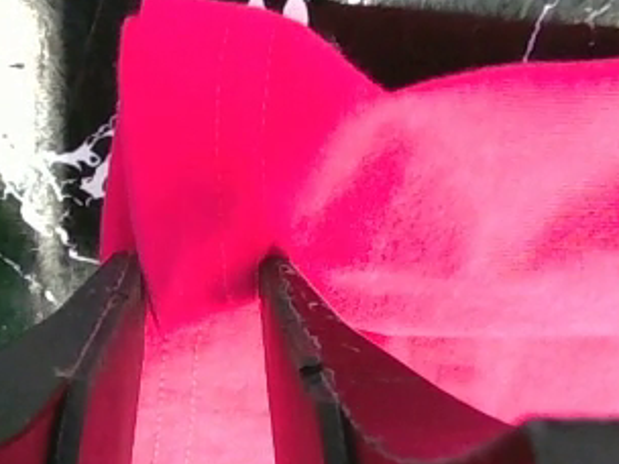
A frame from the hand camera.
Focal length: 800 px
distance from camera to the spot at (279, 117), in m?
0.133 m.

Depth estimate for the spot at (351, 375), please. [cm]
9.0 cm.

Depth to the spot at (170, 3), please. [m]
0.128 m.

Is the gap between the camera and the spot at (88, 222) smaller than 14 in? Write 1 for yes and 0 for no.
1

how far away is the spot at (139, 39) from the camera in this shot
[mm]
128 mm.

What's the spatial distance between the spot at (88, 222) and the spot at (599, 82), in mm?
96 mm.

